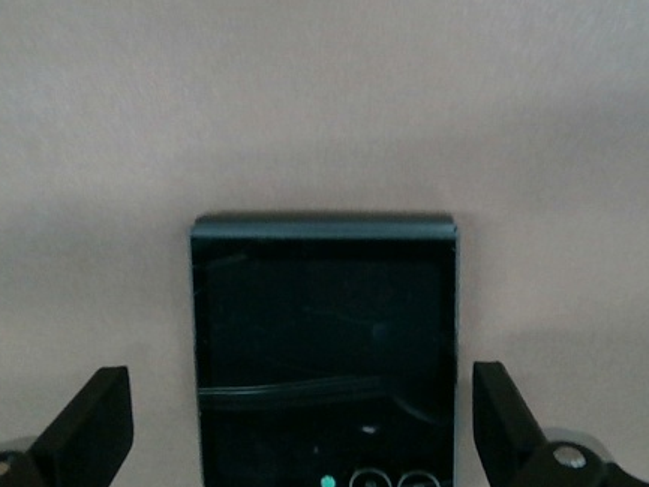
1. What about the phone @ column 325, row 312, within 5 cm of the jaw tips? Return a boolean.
true
